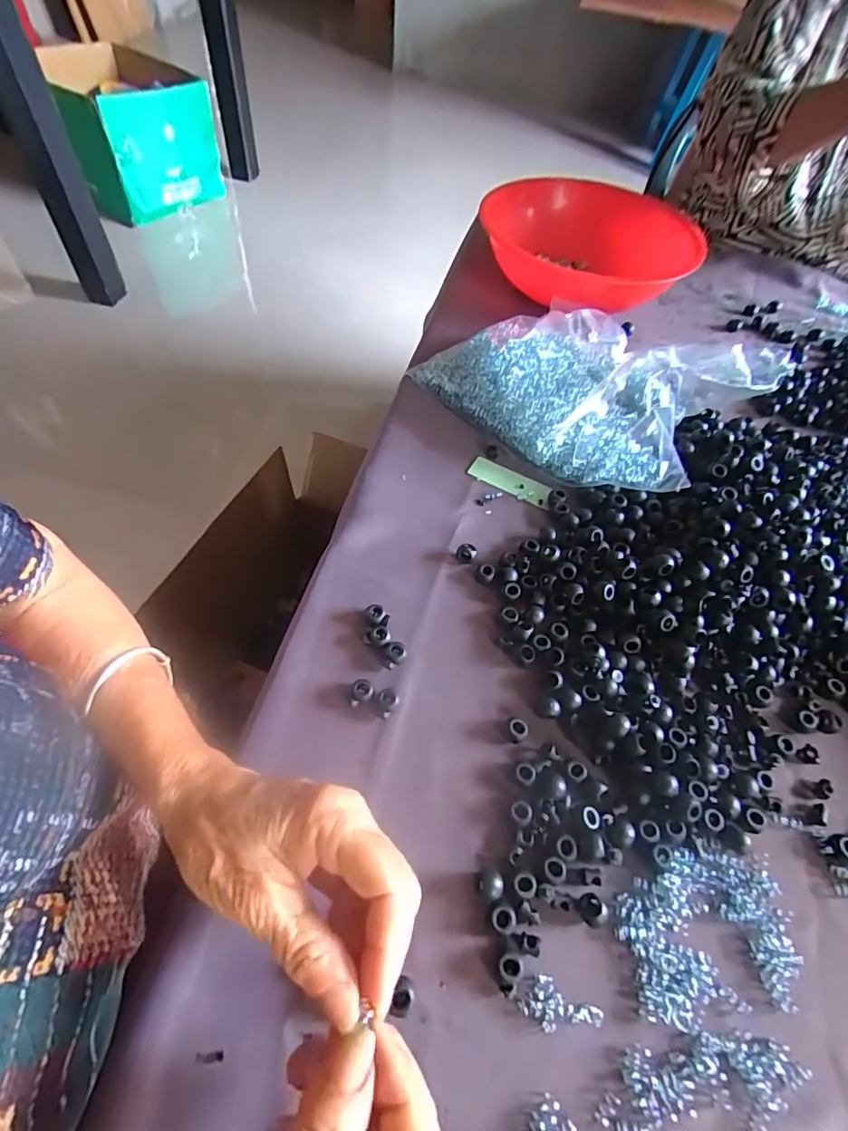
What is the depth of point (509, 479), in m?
0.45
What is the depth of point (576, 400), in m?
0.44
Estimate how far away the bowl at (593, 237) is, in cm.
60.5
